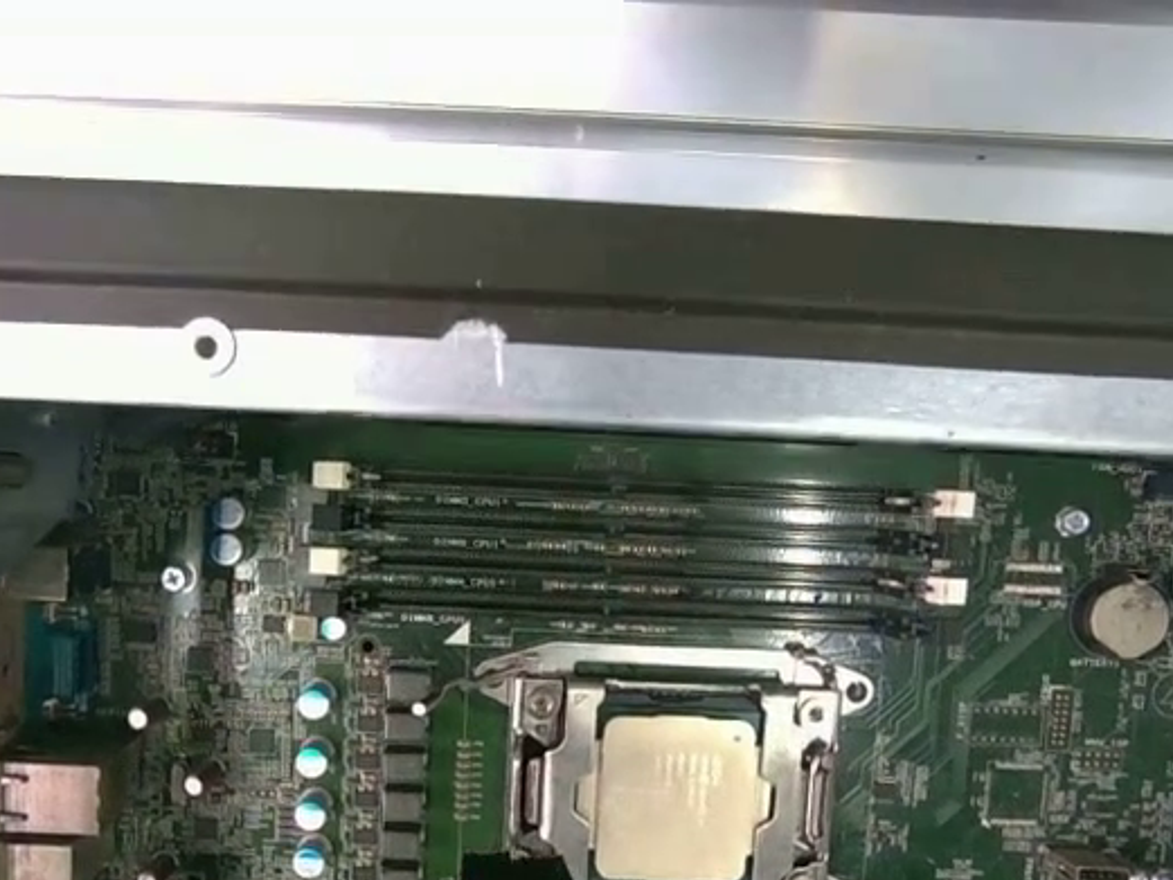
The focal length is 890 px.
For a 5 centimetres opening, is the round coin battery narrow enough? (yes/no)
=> Yes.
